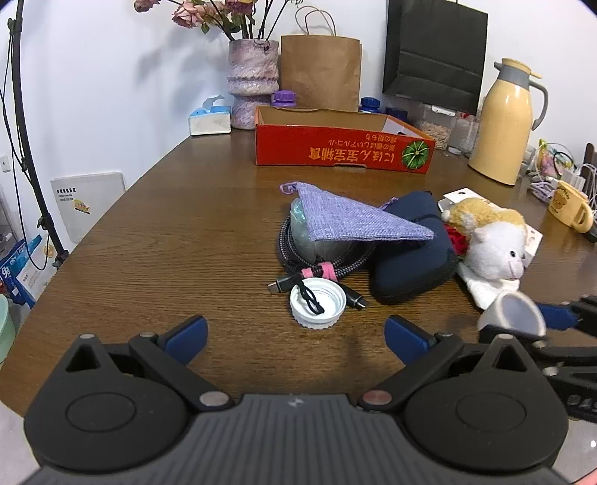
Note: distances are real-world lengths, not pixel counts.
What is the direct line distance between point (170, 258) and point (406, 61)?
674 millimeters.
I'm trying to figure out if point (348, 13) or point (393, 224) is closer to the camera. Which?
Point (393, 224).
Could you estimate how far point (170, 258) is from the camera?
246 millimeters.
In this photo, does point (277, 75) lie less than 400 millimeters from the point the shot was taken from?
No.
Checking: how far is point (469, 424) from my camera right now?
43 millimeters.
State how much farther from the camera point (406, 61) is than point (250, 334).
343 millimeters.
